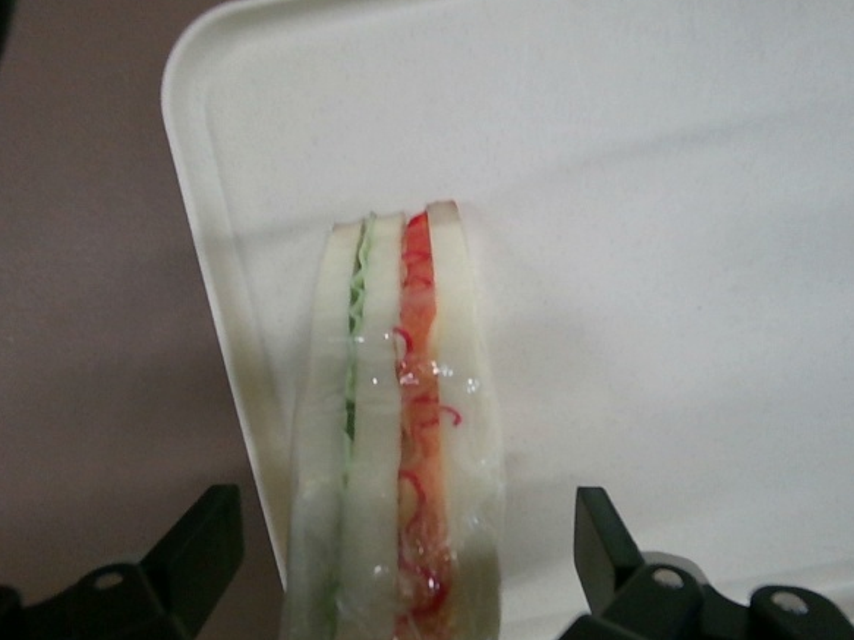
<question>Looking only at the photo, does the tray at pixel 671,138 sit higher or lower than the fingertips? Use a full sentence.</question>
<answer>The tray at pixel 671,138 is higher in the photo.</answer>
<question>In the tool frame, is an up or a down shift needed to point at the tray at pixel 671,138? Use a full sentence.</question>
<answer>In gripper coordinates, pointing straight at the tray at pixel 671,138 requires the gripper to move up.</answer>
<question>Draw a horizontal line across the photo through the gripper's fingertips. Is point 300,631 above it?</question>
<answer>No.</answer>
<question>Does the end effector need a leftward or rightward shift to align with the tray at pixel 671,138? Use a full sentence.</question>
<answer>Relative to the gripper, the tray at pixel 671,138 is on the right.</answer>
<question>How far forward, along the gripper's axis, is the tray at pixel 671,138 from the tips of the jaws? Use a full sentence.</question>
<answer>The forward offset of the tray at pixel 671,138 from the gripper's fingertips along the gripper's pointing direction is 6.1 centimeters.</answer>
